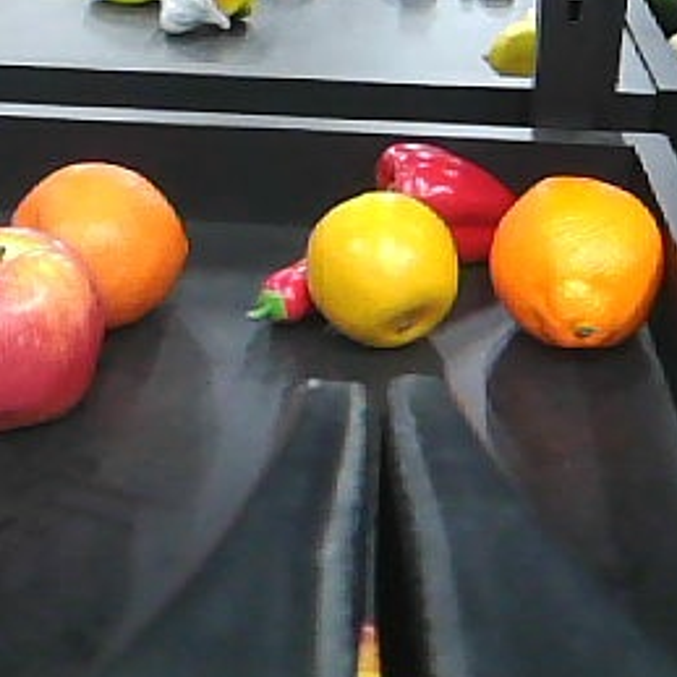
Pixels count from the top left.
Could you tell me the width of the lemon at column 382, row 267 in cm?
8.2 centimetres
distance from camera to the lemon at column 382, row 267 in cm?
67.4 centimetres
